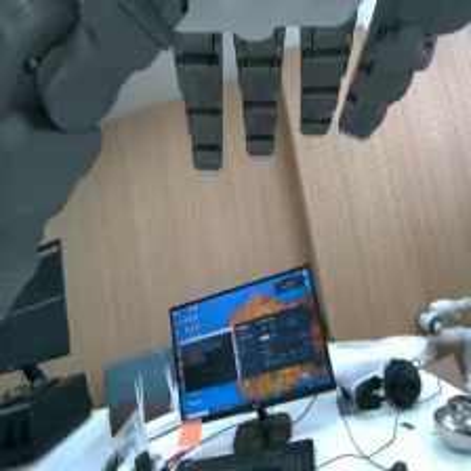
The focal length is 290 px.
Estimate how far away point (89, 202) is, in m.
2.95
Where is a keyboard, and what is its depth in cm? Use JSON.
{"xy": [297, 455], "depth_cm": 81.9}
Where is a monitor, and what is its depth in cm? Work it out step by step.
Position in the image: (259, 343)
Opposite edges: (177, 363), (322, 327)
Span in the image = √((322 − 177)² + (363 − 327)²) = 149 px
Physical span ≈ 53.3 cm
Distance from the camera = focal length × physical span / span in the image = 290 × 53.3 / 149 = 103.7 cm
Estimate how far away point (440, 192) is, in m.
2.67
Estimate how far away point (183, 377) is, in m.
1.05
